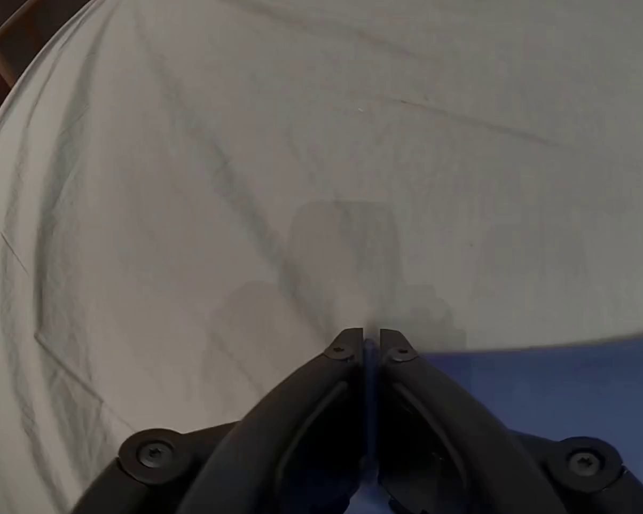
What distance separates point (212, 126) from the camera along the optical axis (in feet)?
0.521

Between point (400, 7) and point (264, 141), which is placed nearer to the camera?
point (264, 141)

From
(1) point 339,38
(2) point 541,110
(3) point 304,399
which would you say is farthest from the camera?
(1) point 339,38

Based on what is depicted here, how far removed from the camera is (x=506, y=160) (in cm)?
12.5

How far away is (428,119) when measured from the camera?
0.455 ft

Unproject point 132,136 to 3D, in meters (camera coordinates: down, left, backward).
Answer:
(-0.071, 0.130, -0.170)

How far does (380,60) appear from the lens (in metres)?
0.159

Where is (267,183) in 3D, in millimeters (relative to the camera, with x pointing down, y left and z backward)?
(-34, 26, -140)

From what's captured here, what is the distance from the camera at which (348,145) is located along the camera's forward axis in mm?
140

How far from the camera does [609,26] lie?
15.0 centimetres

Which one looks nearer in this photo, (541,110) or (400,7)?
(541,110)

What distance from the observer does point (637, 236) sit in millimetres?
98

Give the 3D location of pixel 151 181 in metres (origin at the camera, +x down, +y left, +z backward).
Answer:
(-0.037, 0.097, -0.154)

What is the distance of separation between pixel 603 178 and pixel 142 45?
0.385 metres

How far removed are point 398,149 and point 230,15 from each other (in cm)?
21.4

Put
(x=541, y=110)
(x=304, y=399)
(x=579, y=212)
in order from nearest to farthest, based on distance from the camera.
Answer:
(x=304, y=399) < (x=579, y=212) < (x=541, y=110)

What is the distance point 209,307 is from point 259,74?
14.2cm

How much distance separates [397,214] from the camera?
0.125m

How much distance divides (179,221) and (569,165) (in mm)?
203

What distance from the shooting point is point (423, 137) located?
13.5 cm

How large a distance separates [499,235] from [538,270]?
0.077 feet

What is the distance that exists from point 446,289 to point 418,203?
39 millimetres

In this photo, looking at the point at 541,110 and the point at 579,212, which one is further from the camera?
the point at 541,110
